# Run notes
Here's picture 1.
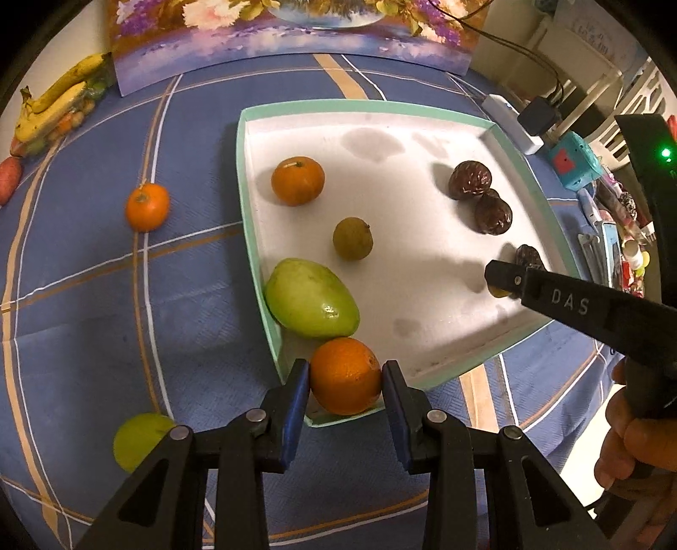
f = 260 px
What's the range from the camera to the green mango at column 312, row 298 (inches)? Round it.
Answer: It's 5 inches away.
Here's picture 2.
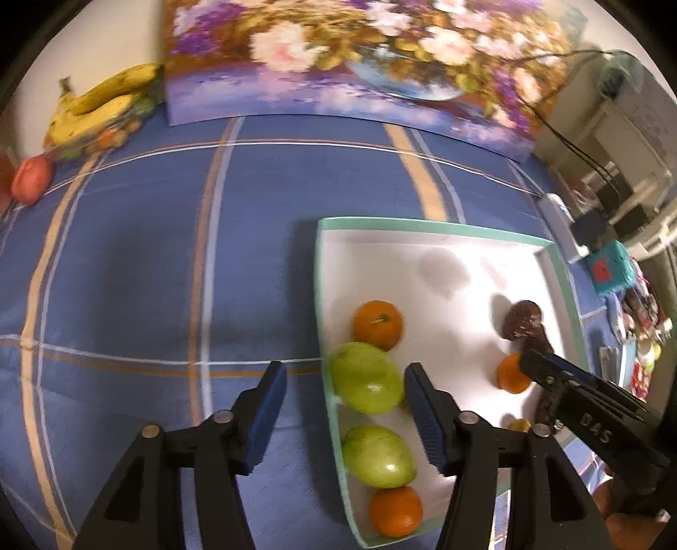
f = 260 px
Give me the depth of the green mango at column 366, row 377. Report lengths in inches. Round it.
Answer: That's 5 inches.
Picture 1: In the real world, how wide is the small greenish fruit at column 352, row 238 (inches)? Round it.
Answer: My estimate is 1 inch.
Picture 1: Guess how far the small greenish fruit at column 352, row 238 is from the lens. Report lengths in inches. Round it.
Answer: The depth is 6 inches.
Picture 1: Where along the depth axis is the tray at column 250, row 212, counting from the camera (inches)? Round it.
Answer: That's 6 inches.
